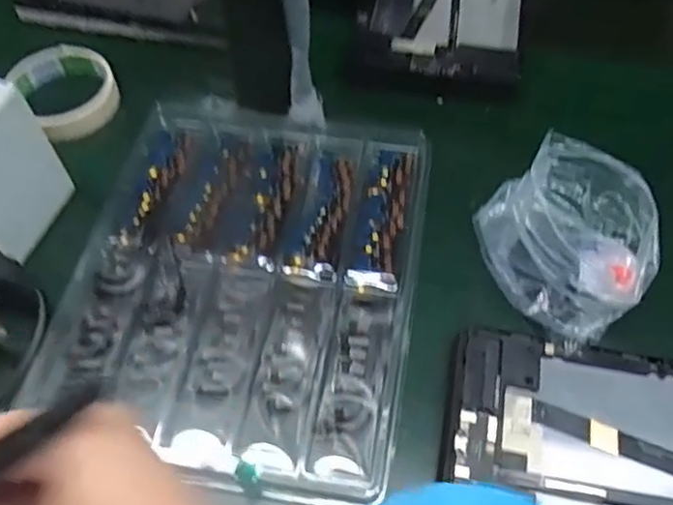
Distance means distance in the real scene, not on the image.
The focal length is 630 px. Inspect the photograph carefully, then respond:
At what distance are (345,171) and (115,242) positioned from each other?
0.174m

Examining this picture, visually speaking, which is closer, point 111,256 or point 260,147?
point 111,256

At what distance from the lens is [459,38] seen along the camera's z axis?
55.6 cm

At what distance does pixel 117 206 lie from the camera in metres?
0.458

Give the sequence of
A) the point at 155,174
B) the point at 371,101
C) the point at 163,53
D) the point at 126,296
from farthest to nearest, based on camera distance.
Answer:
1. the point at 163,53
2. the point at 371,101
3. the point at 155,174
4. the point at 126,296

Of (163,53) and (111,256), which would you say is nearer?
(111,256)

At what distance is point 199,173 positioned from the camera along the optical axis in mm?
483

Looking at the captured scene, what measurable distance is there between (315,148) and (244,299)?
5.66 inches

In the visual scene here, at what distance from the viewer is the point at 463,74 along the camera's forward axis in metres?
0.526

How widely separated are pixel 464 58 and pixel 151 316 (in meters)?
0.334

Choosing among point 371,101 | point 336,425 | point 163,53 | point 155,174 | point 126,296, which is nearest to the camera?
point 336,425

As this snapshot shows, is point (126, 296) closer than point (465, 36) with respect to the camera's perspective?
Yes

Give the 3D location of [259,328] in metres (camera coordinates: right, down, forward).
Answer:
(-0.050, 0.049, 0.408)

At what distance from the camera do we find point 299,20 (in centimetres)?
44.6

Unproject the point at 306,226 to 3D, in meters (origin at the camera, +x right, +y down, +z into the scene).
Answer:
(-0.022, -0.018, 0.453)

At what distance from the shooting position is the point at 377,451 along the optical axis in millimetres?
368

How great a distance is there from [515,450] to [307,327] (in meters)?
0.146

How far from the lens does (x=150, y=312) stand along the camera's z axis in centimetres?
41.2

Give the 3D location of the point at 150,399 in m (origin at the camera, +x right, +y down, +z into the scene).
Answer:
(-0.113, 0.089, 0.384)

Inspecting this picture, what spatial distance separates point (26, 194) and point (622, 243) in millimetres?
406

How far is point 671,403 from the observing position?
1.202ft

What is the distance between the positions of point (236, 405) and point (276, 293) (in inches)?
3.08

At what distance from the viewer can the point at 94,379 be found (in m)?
0.392
